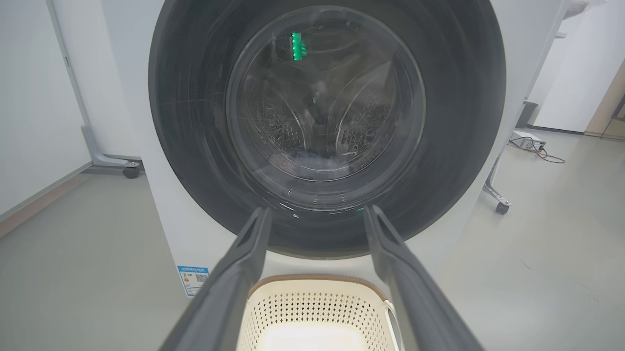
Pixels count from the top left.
(1) Estimate the real-world distance between the surface at x=181, y=159 and the surface at x=201, y=236. Measure in cm.
Solution: 19 cm.
(2) What's the depth of the surface at x=257, y=172 in this frame in cm?
Solution: 42 cm.
(3) Depth to the surface at x=227, y=143, please. Measure in cm.
Solution: 38 cm.
(4) Determine whether the surface at x=201, y=236 or the surface at x=397, y=185 is closer to the camera.
Solution: The surface at x=397, y=185.
(5) Guess how far the surface at x=181, y=159 is from the lens. Measure in cm.
Solution: 36 cm.
(6) For this image, determine the depth of the surface at x=460, y=51. Measure in cm.
Solution: 29 cm.
(7) The surface at x=217, y=22 is how far from the camera in cm?
Solution: 30 cm.
